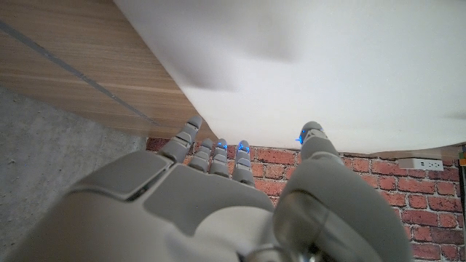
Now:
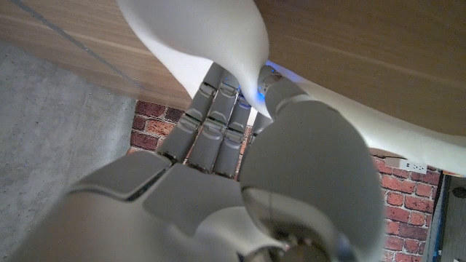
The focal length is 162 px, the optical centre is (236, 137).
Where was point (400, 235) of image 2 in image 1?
[434, 241]
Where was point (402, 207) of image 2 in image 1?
[427, 209]
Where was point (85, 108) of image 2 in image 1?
[101, 151]
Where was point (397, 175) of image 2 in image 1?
[413, 176]
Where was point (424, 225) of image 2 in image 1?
[457, 227]
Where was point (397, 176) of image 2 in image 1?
[414, 177]
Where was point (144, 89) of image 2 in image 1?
[157, 125]
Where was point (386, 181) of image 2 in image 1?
[404, 184]
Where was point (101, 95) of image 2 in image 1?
[115, 137]
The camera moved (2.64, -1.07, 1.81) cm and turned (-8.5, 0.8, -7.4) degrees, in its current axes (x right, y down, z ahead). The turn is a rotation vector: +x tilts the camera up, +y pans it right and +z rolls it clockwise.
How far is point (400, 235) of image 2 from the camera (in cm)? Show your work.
Match in image 1: (434, 241)
Lens distortion: small, but non-square pixels can throw off triangulation
Depth ≈ 82.4 cm
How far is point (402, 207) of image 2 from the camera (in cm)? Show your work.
Match in image 1: (427, 209)
Lens distortion: small, but non-square pixels can throw off triangulation
Depth ≈ 82.8 cm
